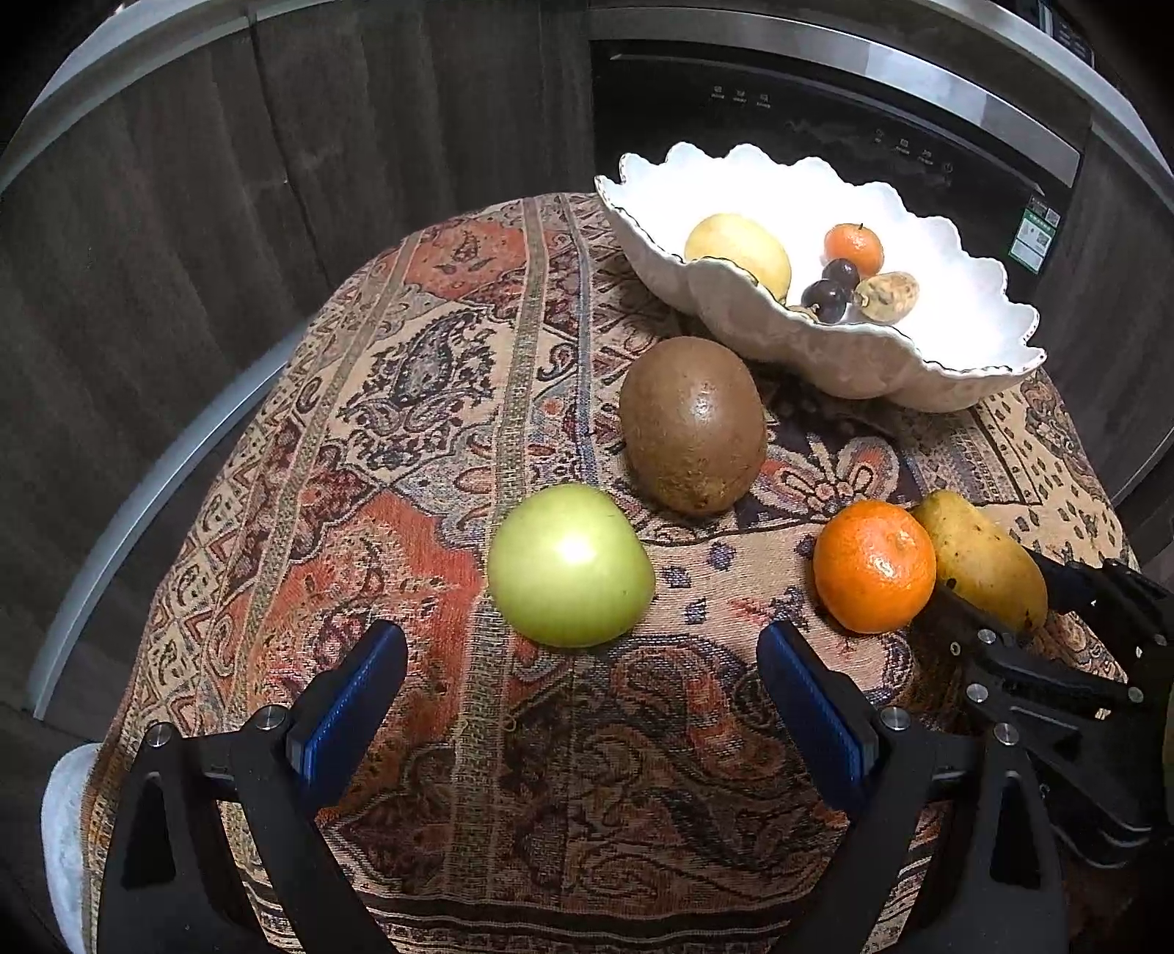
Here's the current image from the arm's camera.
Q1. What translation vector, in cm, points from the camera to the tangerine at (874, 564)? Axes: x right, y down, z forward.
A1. [9.1, 2.1, 11.8]

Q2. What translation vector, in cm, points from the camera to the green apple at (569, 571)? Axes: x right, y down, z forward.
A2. [-0.3, 1.9, 11.5]

